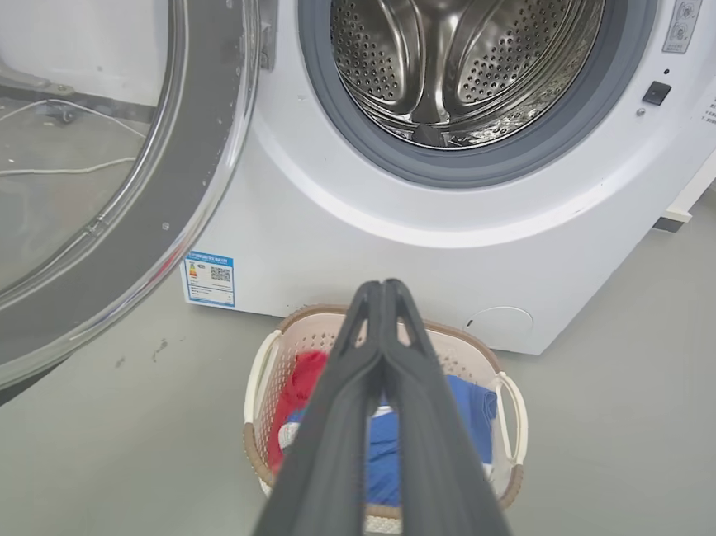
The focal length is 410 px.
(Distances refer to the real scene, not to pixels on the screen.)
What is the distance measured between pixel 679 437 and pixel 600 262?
40.2 centimetres

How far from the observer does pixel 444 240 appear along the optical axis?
53.8 centimetres

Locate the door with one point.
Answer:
(201, 161)

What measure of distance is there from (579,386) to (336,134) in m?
0.61

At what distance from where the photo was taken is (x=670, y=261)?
3.458 feet

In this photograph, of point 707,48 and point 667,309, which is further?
point 667,309

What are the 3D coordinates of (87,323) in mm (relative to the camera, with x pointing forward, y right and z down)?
(289, -181, 37)

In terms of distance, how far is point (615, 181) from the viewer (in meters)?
0.46

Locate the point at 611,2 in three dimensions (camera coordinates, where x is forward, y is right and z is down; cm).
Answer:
(36.1, 24.4, -25.9)

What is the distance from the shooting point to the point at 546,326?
2.111 feet

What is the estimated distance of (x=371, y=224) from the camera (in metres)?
0.53

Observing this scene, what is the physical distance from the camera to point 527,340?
0.67 metres

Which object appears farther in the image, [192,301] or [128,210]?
[192,301]

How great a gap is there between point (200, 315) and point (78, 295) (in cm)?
40.3

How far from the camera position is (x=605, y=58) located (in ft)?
1.27

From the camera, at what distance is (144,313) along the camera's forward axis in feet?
2.21

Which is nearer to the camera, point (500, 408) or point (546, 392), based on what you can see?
point (500, 408)

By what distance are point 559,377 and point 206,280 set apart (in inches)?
24.50
